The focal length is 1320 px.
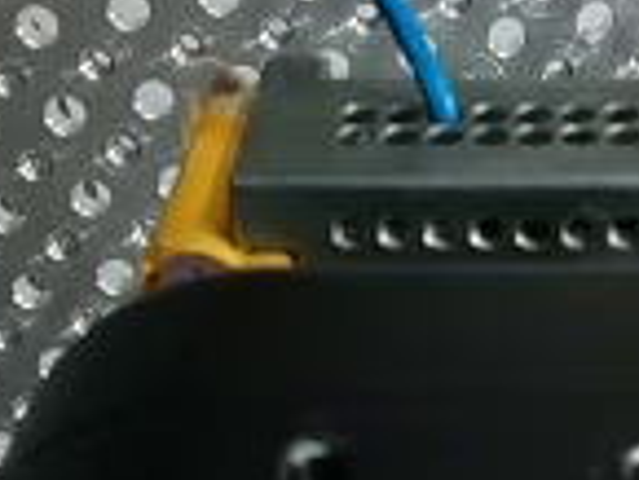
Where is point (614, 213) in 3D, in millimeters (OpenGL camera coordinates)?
(27, 2, -120)

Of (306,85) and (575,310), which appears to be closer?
(575,310)

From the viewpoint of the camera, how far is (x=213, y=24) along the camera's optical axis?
296 mm

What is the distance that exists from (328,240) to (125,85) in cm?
18.8

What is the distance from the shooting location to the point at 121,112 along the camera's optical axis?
1.000 ft

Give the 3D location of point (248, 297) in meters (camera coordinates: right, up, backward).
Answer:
(-0.005, -0.004, -0.095)

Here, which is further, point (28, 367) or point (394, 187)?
point (28, 367)

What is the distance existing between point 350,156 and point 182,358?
3.8cm

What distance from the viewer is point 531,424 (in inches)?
3.20

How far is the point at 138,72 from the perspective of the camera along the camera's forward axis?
30.1cm

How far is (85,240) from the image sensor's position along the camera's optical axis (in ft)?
1.04

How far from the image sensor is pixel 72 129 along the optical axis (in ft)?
1.01

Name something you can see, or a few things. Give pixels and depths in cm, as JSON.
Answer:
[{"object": "dark grey connector", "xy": [482, 156], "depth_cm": 12.1}]

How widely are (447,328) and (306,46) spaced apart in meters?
0.21

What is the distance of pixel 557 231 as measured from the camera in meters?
0.12

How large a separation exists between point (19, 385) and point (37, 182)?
0.05 meters

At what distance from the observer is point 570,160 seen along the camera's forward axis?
4.75 inches

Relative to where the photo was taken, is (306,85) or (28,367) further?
(28,367)
